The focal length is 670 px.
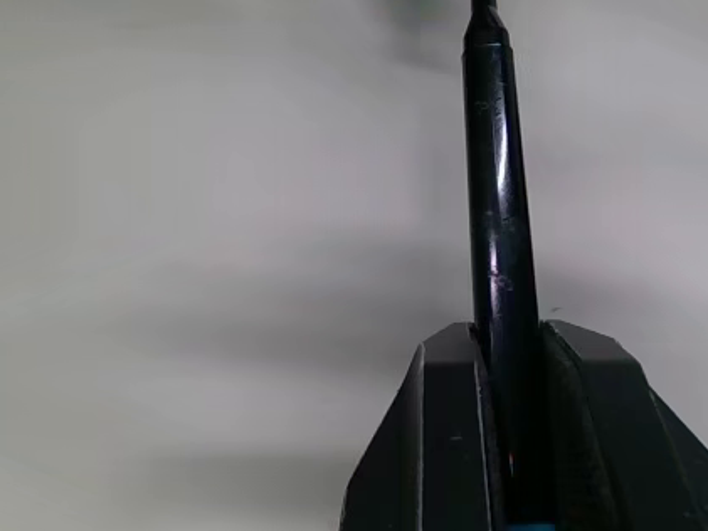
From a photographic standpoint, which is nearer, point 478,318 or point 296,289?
point 478,318

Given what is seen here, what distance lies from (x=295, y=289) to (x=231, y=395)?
0.114 ft

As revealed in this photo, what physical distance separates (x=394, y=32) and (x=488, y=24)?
13.5 centimetres

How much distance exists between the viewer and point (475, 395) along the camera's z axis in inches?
2.84

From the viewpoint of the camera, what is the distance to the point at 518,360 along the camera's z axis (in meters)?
0.09

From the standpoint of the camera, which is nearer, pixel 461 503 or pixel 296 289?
pixel 461 503

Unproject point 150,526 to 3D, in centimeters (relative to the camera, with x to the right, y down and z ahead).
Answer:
(-4.5, 5.8, 14.7)

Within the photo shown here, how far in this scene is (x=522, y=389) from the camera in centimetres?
8.6

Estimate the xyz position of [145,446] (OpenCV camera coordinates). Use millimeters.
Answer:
(-48, 42, 154)

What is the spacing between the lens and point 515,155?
4.09 inches

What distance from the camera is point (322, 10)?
0.23m

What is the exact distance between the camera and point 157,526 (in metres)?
0.15

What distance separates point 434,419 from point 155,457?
0.342 feet

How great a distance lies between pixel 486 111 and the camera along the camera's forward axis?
0.347 ft

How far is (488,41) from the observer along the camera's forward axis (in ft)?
0.36

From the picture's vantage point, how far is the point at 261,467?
16.0 cm

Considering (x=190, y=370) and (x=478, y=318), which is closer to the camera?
(x=478, y=318)

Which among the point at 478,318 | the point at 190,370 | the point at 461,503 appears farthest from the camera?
the point at 190,370

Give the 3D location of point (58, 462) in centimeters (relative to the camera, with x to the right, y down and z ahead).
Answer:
(-6.4, 4.3, 14.7)

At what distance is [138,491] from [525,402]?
101 mm

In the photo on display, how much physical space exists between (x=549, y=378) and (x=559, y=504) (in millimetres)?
16

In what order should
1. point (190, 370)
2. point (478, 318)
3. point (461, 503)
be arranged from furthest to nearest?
1. point (190, 370)
2. point (478, 318)
3. point (461, 503)
